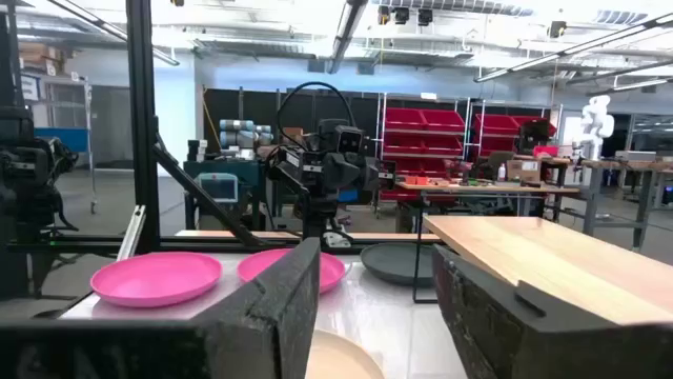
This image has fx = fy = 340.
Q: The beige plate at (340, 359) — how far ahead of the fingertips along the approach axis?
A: 19.5 cm
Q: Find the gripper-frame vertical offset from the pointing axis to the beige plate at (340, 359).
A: 25.5 cm down
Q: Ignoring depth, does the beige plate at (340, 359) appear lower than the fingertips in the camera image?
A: yes
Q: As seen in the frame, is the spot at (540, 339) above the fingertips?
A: no
